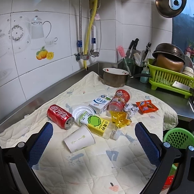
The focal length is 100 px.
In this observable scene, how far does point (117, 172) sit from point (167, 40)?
40.08 inches

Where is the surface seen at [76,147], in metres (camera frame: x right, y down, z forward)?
(-0.060, 0.153, 0.279)

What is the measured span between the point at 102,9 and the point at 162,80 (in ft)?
2.278

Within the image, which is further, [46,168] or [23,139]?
[23,139]

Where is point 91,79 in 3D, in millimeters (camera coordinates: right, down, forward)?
(-36, -125, 725)

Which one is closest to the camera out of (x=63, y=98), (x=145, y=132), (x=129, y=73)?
(x=145, y=132)

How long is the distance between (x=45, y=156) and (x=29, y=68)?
331mm

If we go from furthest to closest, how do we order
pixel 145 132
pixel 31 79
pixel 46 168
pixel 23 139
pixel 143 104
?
pixel 143 104 → pixel 31 79 → pixel 23 139 → pixel 46 168 → pixel 145 132

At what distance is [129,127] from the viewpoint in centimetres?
38.7

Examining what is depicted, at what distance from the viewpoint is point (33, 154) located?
0.064 metres

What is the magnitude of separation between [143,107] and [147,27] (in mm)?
746

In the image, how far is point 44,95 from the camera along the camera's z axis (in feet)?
1.342

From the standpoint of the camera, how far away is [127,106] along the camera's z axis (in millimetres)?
444

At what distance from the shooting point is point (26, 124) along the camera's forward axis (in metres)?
0.312

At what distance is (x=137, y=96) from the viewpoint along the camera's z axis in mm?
577

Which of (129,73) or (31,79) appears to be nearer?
(31,79)

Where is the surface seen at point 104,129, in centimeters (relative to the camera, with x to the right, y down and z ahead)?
(2.5, 11.1, 33.4)

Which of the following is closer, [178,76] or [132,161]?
[132,161]

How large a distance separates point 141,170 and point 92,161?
0.524 feet

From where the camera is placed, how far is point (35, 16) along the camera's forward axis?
0.839ft

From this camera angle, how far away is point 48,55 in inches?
15.57

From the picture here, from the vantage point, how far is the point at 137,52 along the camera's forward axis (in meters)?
0.851

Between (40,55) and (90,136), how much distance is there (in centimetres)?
37.1
